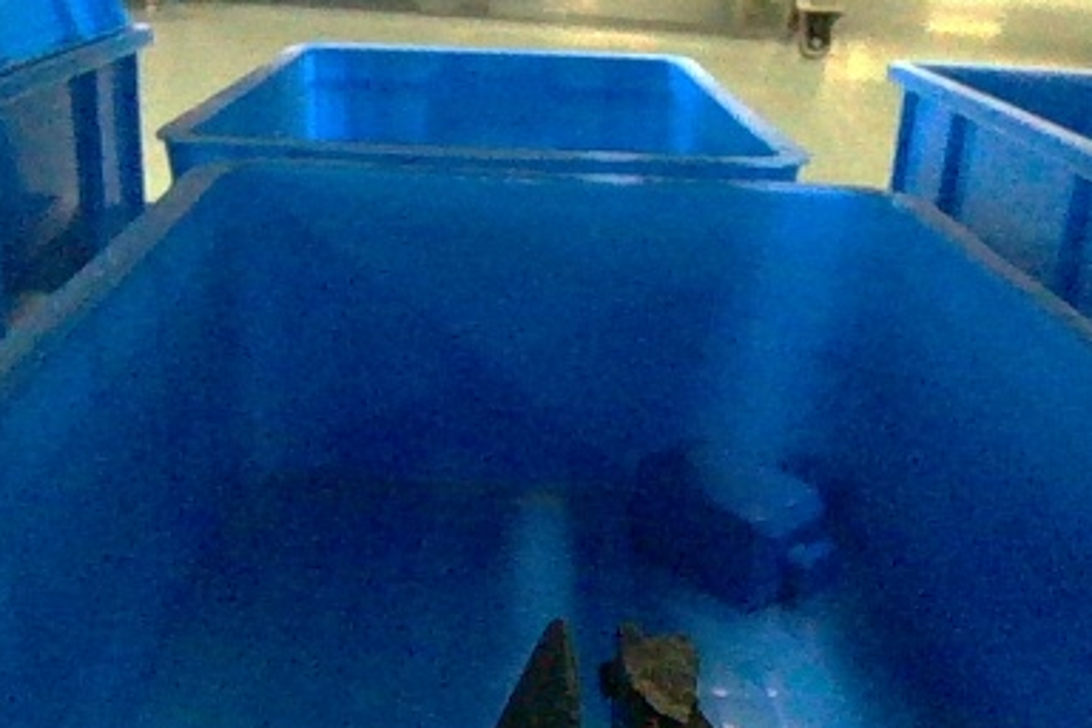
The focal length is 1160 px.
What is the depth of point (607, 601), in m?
0.49
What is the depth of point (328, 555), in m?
0.51
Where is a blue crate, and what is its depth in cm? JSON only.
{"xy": [382, 106], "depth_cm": 94.3}
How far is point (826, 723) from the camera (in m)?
0.41
